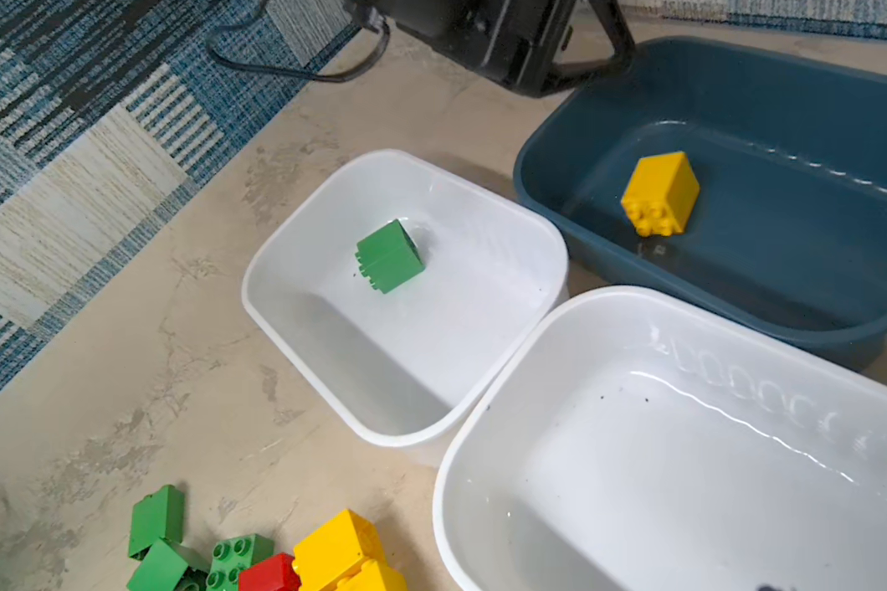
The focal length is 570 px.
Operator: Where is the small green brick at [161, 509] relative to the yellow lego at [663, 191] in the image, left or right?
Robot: left
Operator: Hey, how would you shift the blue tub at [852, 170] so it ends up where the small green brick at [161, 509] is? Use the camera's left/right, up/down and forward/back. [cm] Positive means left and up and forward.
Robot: [+46.3, -21.7, +6.1]
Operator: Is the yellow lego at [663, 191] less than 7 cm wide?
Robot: Yes
